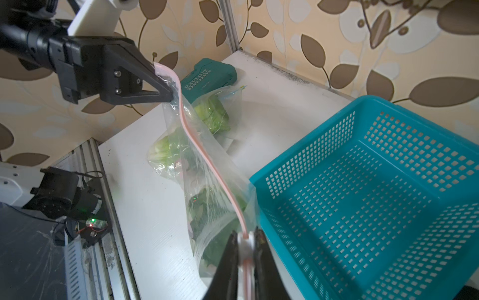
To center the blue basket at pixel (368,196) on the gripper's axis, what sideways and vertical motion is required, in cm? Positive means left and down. (-26.2, 15.8)
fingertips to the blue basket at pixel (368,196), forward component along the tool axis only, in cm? 21.4
